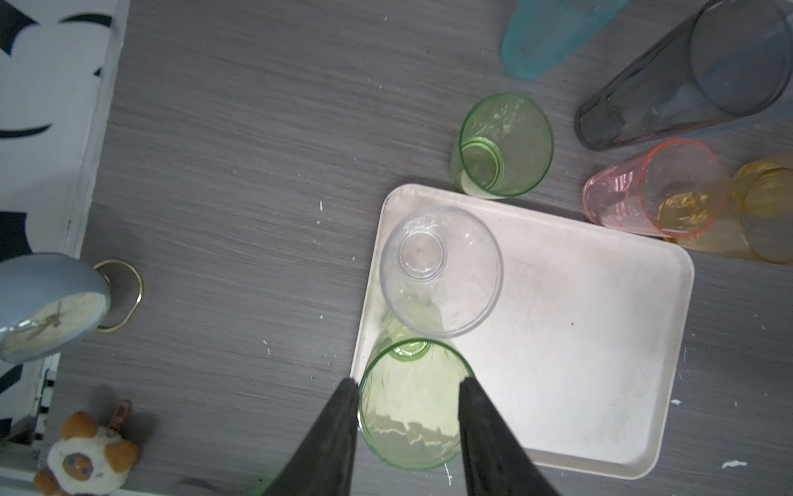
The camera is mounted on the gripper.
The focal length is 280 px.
the plush toy located at (92, 459) vertical displacement from fingertip boresight, wrist camera: down 8.6 inches
the dimpled teal tumbler located at (552, 26) alignment move from the gripper's centerline: right 5.0 inches, up 5.2 inches
the plush toy located at (92, 459) lateral displacement from the gripper axis: left 12.1 inches
the plush toy located at (92, 459) forward distance from tips along the approach axis: 3.6 inches
